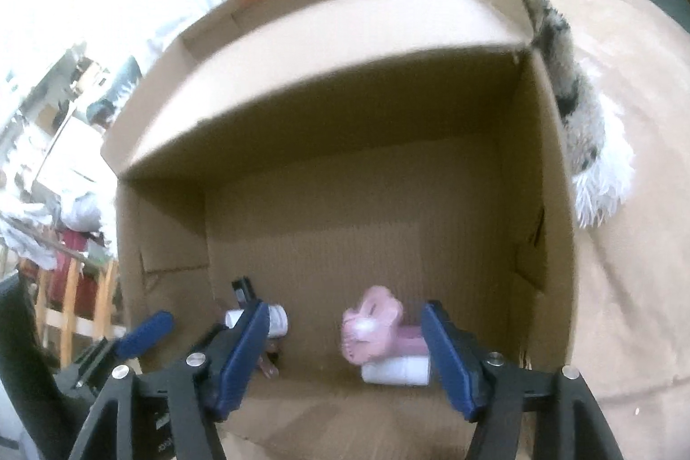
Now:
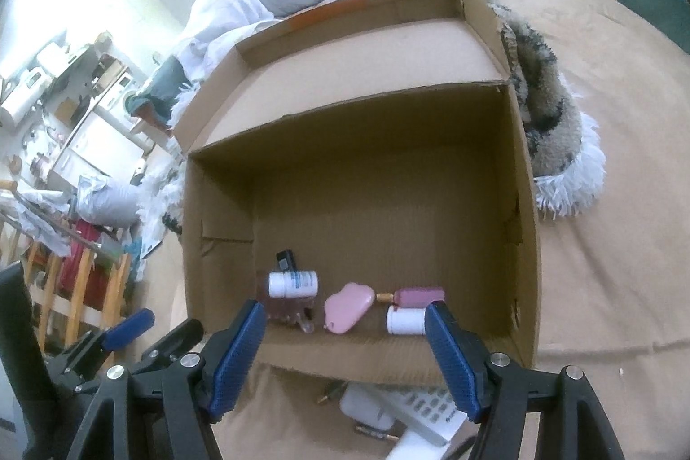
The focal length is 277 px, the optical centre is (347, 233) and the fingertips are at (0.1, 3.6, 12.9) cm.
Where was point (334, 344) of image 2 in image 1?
[303, 397]
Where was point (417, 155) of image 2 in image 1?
[399, 152]
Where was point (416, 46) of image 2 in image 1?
[389, 6]
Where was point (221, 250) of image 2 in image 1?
[169, 282]
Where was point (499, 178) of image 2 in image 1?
[509, 181]
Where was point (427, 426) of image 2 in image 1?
out of view
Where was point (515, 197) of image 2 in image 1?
[537, 201]
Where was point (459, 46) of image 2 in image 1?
[449, 5]
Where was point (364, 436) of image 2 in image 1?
out of view
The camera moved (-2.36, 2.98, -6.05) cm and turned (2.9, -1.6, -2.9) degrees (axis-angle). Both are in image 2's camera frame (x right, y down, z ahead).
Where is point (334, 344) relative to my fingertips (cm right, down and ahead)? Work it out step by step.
Same point in image 1: (303, 397)
Lens distortion: too large to triangulate
Depth by eye ≈ 22.7 cm
Right of the camera ≈ -1.1 cm
Down from the camera ≈ 9.6 cm
From the fingertips = (right, down, depth) - fingertips = (-1.1, 9.6, 22.7) - (0.1, 3.6, 12.9) = (-1.2, 6.0, 9.8) cm
If I closed now, would that point be between the fingertips? no
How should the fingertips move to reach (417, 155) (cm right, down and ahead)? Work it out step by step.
Same point in image 1: (399, 152)
Lens distortion: too large to triangulate
Depth by eye ≈ 25.6 cm
Right of the camera ≈ 6.8 cm
Down from the camera ≈ -7.7 cm
From the fingertips = (right, down, depth) - fingertips = (6.8, -7.7, 25.6) - (0.1, 3.6, 12.9) = (6.7, -11.3, 12.7) cm
If I closed now, would that point be between the fingertips? no
